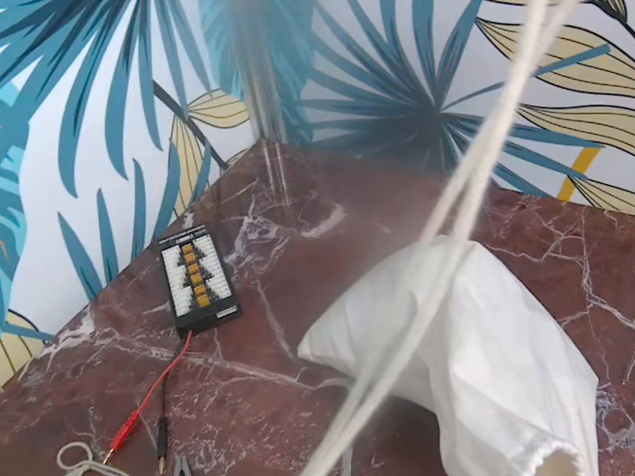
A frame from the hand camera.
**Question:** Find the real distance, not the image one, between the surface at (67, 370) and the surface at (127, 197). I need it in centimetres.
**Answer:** 20.6 cm.

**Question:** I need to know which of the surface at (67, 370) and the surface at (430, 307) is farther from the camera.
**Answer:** The surface at (67, 370).

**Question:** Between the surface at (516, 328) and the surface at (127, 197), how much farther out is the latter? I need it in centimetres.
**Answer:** 27.6 cm.

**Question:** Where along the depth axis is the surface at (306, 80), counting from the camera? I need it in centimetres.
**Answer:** 74.2 cm.

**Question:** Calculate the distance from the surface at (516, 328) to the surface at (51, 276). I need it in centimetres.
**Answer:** 46.9 cm.

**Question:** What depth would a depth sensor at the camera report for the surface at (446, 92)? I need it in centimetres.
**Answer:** 64.8 cm.

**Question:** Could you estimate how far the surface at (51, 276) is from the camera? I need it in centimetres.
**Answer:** 54.5 cm.

